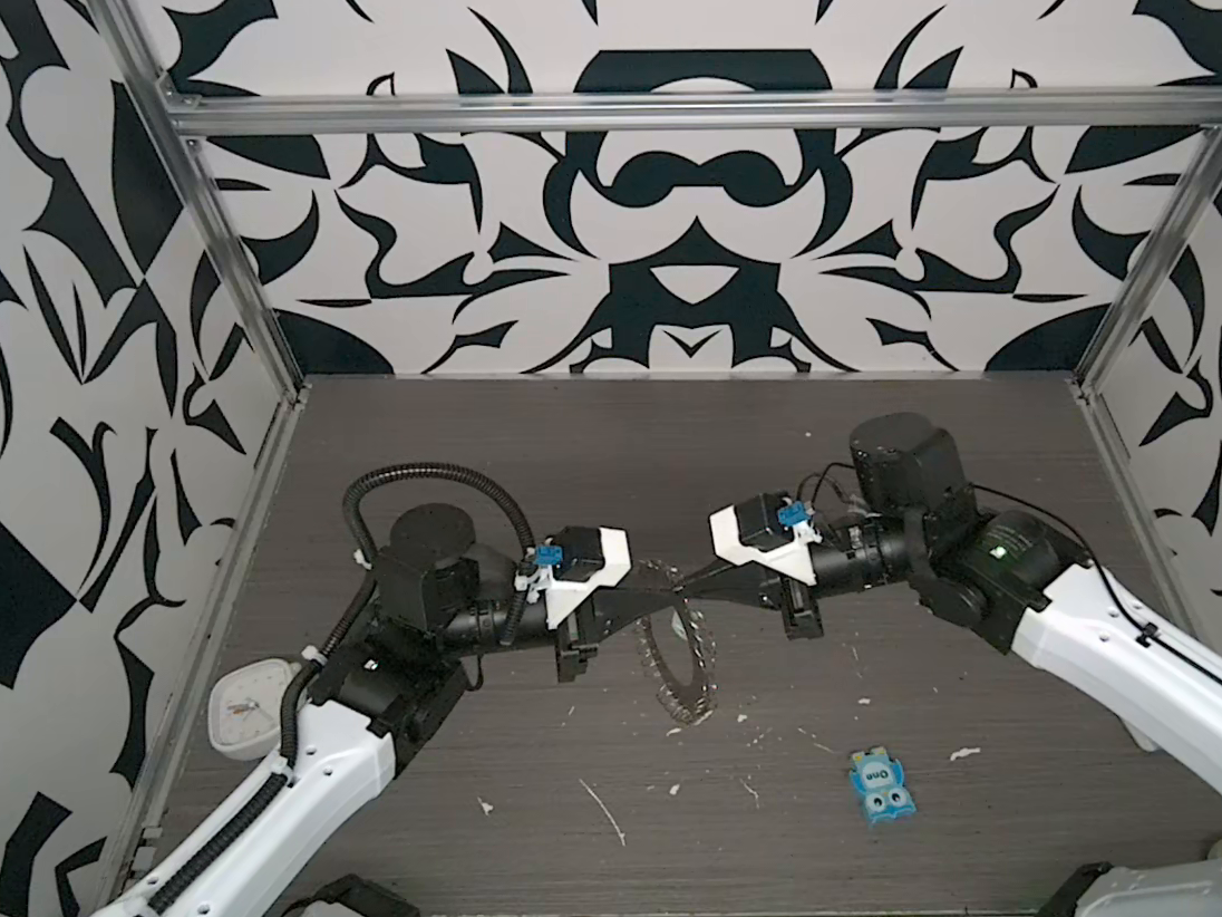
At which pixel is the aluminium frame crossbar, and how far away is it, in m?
(181, 110), 0.928 m
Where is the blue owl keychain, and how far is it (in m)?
(880, 781), 0.850 m
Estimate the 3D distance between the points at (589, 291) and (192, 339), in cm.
49.9
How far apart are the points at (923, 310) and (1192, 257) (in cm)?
32.7
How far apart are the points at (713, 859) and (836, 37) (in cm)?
85.3
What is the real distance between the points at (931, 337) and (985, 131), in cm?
31.7
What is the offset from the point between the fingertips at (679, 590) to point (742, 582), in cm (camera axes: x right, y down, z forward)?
4.5, -1.2, -4.1
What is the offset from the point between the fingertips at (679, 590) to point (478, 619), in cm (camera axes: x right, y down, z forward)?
-14.8, 1.5, -4.4
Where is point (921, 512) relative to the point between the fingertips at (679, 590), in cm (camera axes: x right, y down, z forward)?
16.1, -6.6, -9.0
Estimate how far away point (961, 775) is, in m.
0.87
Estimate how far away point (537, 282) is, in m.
1.14
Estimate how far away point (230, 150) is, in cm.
100.5
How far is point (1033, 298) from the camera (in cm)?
118.2
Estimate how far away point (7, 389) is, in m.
0.74
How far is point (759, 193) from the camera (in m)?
1.05
